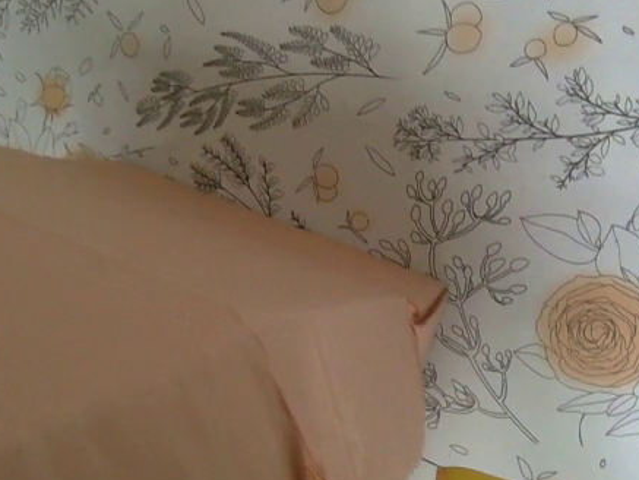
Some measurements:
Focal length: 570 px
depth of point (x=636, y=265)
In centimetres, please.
around 16.9 cm
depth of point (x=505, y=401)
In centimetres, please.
around 19.6 cm
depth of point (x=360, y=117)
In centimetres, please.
around 20.1 cm
